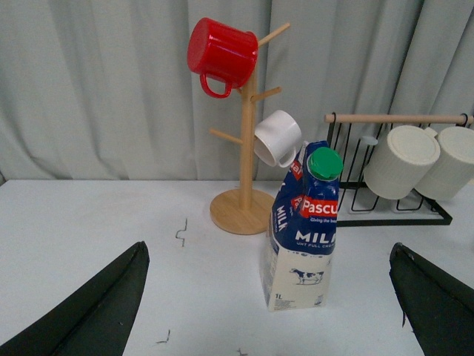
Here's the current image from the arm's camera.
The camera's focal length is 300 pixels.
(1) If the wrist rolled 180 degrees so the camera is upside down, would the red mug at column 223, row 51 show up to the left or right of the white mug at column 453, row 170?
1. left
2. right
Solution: 2
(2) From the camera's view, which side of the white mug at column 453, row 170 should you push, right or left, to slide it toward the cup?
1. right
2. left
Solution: 1
